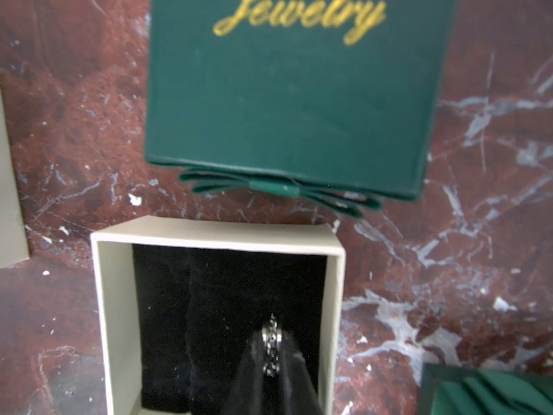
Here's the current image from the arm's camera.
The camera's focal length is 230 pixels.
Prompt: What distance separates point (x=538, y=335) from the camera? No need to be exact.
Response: 107 millimetres

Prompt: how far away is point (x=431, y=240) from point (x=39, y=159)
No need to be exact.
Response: 187 millimetres

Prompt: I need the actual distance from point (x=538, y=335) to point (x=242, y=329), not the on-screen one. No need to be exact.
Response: 132 millimetres

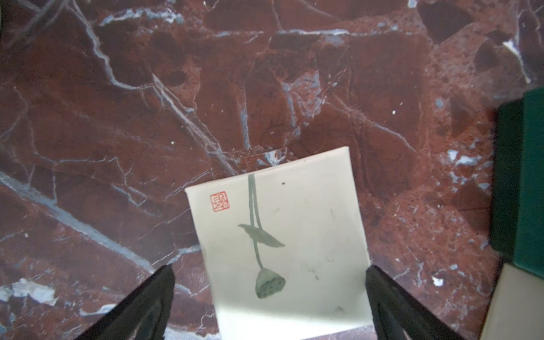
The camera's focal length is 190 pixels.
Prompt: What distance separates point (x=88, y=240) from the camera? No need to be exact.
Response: 127 millimetres

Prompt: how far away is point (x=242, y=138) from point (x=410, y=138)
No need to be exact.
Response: 103 millimetres

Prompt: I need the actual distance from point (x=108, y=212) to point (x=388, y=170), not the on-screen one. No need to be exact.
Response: 182 millimetres

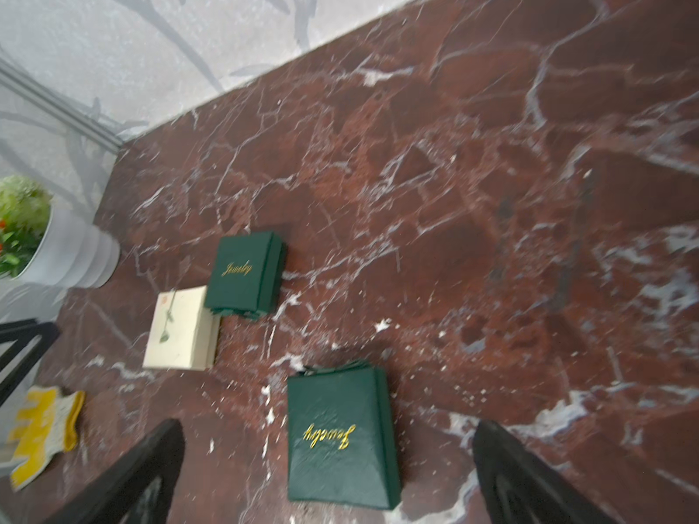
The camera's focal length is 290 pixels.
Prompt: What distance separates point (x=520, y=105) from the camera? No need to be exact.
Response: 288 millimetres

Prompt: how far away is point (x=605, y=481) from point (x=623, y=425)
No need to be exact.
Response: 33 millimetres

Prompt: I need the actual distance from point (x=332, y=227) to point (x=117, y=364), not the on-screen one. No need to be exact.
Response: 395 millimetres

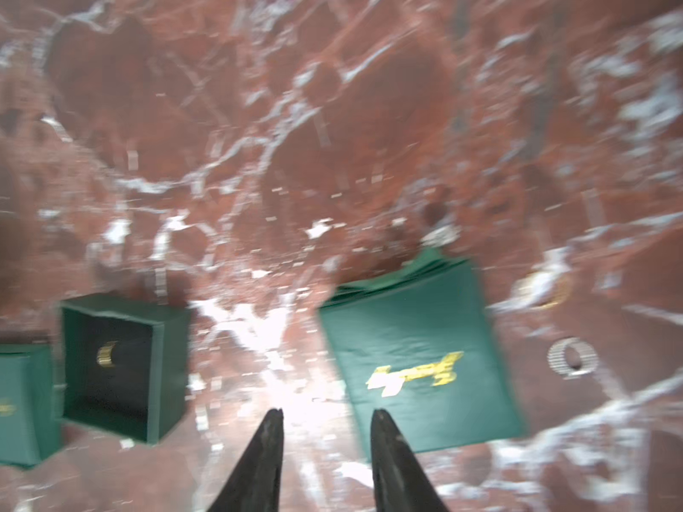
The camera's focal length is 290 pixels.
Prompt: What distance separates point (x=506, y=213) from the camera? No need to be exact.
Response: 176 millimetres

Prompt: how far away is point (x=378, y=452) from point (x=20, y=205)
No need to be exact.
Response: 322 millimetres

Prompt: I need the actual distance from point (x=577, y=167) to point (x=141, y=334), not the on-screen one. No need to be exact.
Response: 289 millimetres

